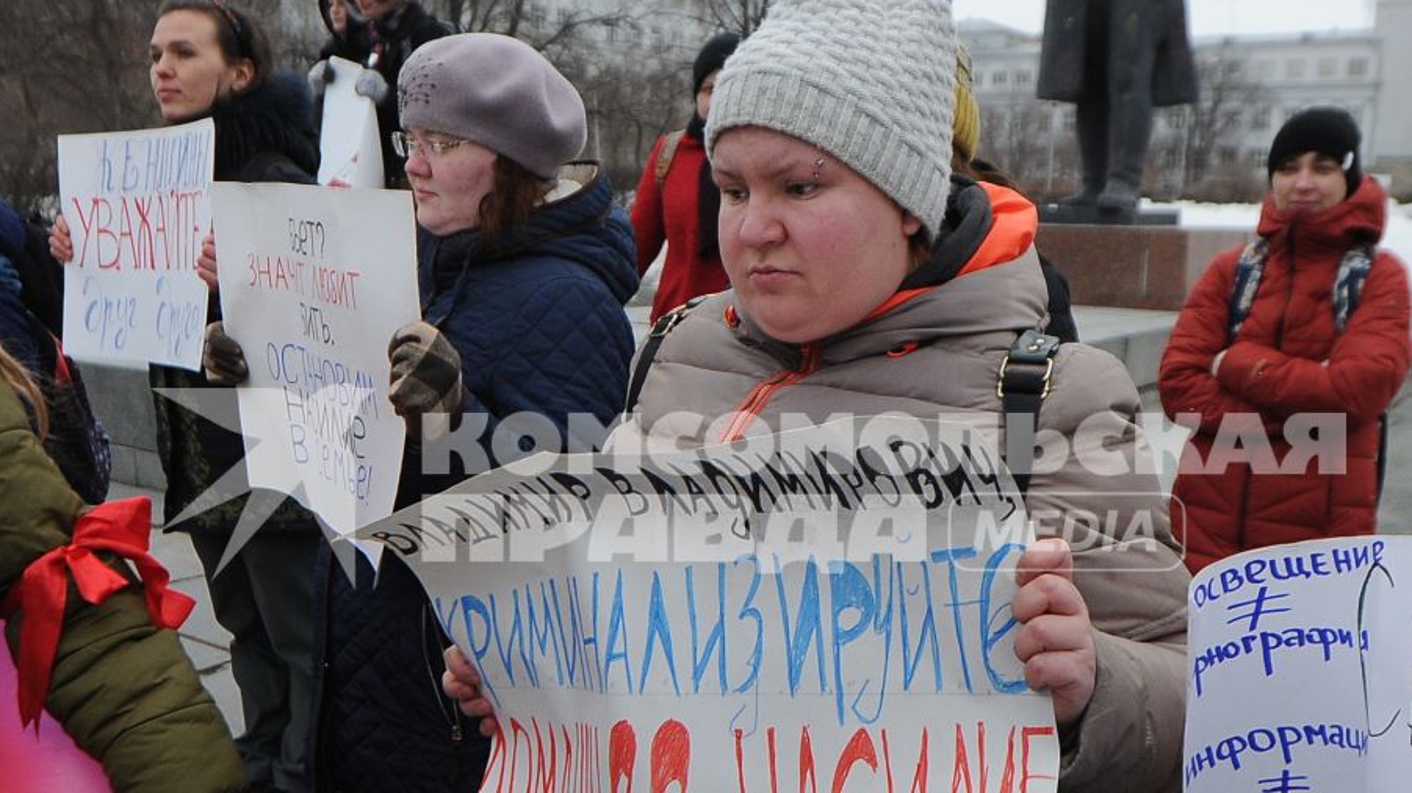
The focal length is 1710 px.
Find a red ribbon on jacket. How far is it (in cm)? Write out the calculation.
Location: (94, 584)
Edges: (16, 715), (147, 499)
Apparent size = √((147 - 16)² + (715 - 499)²) = 253 px
True size ≈ 20.0 cm
Distance from the camera = focal length · true size / apparent size = 1710 · 20.0 / 253 = 135.2 cm
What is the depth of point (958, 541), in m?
1.131
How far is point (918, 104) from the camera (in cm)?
125.5
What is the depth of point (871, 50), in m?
1.240
